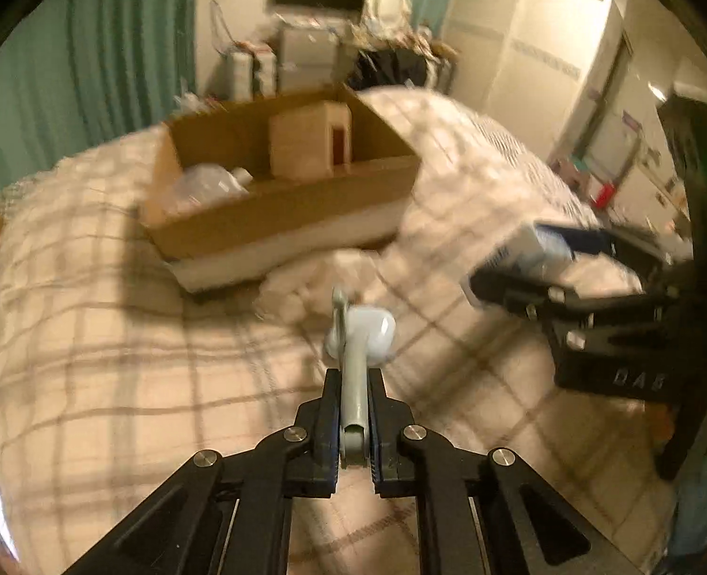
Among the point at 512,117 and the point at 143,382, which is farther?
the point at 512,117

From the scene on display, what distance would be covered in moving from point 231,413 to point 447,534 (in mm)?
143

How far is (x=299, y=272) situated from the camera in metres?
0.229

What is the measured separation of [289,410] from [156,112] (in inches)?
94.18

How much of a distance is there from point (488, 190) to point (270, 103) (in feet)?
0.875

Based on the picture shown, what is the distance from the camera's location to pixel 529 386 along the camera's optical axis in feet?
0.467

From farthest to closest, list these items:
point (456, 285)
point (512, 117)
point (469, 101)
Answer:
point (469, 101), point (512, 117), point (456, 285)

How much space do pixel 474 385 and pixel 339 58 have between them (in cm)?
230.1

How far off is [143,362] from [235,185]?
156 millimetres

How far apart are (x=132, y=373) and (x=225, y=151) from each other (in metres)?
0.269

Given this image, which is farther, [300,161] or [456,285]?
[300,161]

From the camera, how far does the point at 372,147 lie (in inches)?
10.85

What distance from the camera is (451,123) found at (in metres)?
0.393

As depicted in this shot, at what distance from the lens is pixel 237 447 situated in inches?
5.10

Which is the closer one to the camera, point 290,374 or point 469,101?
point 290,374

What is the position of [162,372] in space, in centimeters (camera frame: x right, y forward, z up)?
(-12.4, 15.3, -5.3)

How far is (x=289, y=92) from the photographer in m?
0.276

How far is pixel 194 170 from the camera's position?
0.690ft

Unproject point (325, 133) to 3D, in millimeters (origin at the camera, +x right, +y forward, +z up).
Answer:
(-25, 240, 142)

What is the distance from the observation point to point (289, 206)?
7.61 inches

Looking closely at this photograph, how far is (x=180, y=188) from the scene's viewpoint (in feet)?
0.667

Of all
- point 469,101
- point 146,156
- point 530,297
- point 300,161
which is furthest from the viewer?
point 469,101

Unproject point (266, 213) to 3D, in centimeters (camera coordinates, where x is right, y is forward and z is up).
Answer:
(-5.9, 18.8, 5.1)
